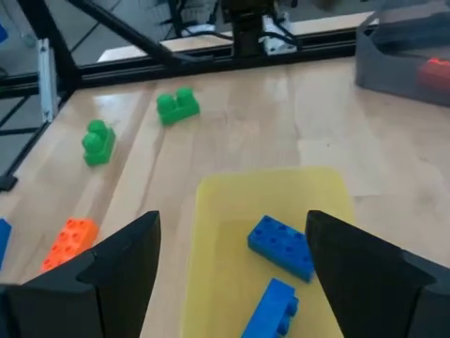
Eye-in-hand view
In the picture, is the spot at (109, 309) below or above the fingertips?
below
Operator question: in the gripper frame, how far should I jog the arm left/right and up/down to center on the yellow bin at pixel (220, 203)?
right by 0.6 centimeters; down by 7.8 centimeters
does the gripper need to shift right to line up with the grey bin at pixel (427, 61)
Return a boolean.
true
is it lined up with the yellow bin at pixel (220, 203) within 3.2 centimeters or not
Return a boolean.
false
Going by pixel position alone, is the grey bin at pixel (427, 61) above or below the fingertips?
above
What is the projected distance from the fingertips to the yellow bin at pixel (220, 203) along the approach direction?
17.0 centimeters
